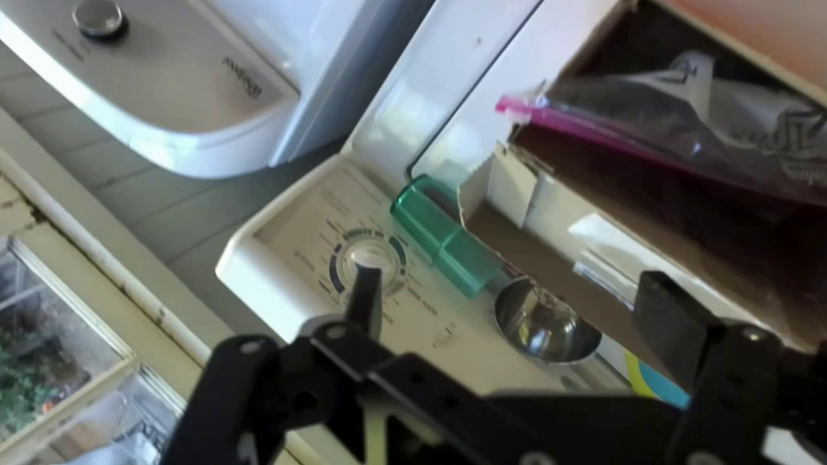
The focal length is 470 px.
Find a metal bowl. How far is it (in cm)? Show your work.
Position in the image: (544, 328)
Endpoints: (497, 296), (587, 356)
Apparent size = √((587 − 497)² + (356 − 296)²) = 108 px
Physical size ≈ 11.6 cm
Distance = focal length × physical size / apparent size = 470 × 11.6 / 108 = 50.5 cm
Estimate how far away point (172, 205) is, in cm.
81.8
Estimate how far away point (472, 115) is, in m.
0.521
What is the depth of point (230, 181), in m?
0.905
